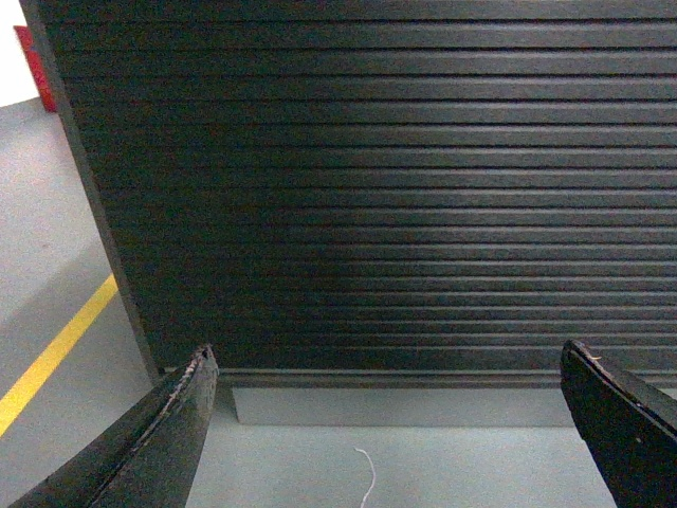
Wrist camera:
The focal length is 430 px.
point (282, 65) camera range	40 cm
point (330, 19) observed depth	38 cm
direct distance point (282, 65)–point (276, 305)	28 cm
